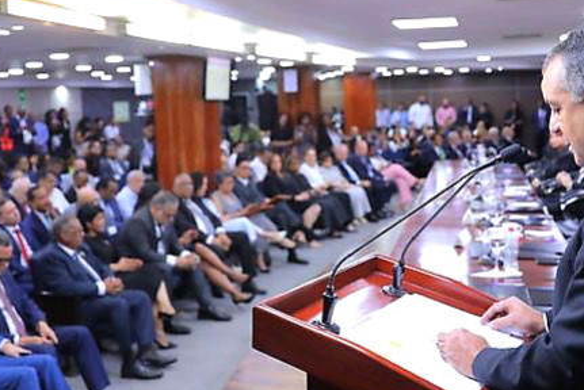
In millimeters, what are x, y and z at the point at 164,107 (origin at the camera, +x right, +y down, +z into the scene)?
(-1523, -1045, 8266)

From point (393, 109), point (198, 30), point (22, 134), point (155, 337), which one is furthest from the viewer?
point (393, 109)

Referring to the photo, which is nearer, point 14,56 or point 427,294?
point 427,294

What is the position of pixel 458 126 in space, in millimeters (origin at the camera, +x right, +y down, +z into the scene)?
(4175, -1730, 17771)

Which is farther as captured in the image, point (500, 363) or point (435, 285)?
point (435, 285)

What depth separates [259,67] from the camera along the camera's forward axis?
13.6 meters

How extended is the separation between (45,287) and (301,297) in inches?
116

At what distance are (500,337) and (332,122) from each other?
51.2 ft

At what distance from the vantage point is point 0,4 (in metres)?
4.25

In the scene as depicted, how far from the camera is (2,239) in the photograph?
3549 millimetres

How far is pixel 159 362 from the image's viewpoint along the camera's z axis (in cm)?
436

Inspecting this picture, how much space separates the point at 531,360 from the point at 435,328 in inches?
14.2

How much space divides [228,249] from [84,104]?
14811mm

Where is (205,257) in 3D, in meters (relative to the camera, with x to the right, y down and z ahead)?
(-0.71, 0.51, 5.72)

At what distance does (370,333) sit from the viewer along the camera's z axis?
4.61 ft

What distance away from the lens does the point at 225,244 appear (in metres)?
5.94

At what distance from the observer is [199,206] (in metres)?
6.25

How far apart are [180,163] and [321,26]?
2.28 meters

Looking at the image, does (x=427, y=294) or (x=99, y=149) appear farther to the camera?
(x=99, y=149)

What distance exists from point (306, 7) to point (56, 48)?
3140 millimetres

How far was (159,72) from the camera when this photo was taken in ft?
27.1

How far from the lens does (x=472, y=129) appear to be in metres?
18.9

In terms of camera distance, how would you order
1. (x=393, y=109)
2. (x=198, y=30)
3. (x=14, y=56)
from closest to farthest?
(x=198, y=30) < (x=14, y=56) < (x=393, y=109)
